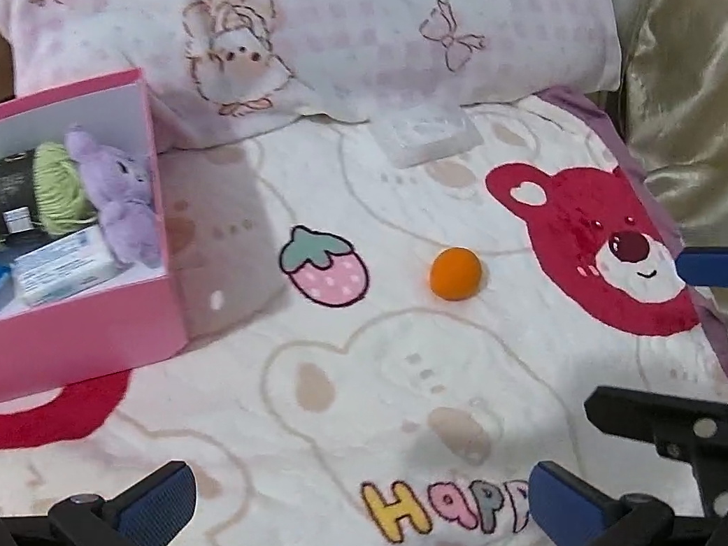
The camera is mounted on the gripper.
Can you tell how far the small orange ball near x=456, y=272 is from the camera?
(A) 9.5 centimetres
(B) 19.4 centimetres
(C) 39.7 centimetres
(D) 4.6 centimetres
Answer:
(C) 39.7 centimetres
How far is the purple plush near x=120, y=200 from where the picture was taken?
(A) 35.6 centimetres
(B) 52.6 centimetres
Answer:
(A) 35.6 centimetres
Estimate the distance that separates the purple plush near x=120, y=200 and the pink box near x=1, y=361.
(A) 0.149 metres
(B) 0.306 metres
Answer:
(A) 0.149 metres
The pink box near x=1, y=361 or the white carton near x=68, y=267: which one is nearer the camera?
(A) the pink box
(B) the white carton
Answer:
(A) the pink box
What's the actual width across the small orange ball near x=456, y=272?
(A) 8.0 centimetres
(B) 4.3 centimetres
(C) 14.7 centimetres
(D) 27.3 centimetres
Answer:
(B) 4.3 centimetres
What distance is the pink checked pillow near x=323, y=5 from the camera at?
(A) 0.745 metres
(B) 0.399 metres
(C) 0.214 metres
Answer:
(B) 0.399 metres
